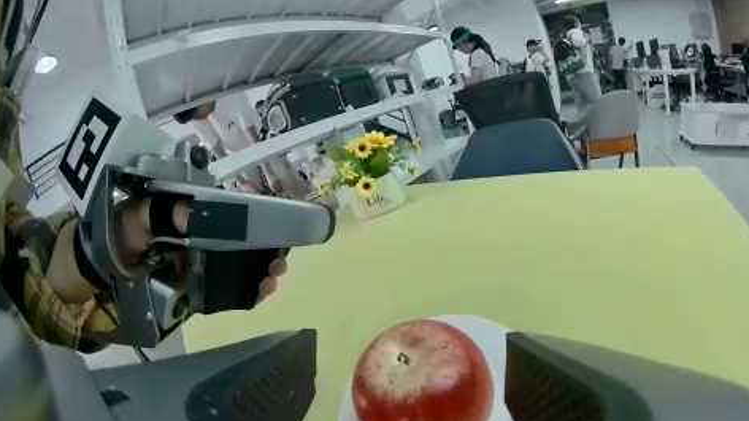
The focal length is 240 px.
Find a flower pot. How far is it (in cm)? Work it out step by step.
Location: (387, 196)
Endpoints: (353, 208), (402, 186)
Size in the image = sqrt((402 - 353)**2 + (208 - 186)**2) = 54 px
Actual size ~ 11.7 cm
Distance = focal length * actual size / size in the image = 240 * 11.7 / 54 = 52.0 cm
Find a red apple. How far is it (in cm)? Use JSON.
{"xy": [422, 378], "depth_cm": 10.0}
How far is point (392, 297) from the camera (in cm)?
27.4
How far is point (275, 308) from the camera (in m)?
0.33
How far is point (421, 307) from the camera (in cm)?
24.6
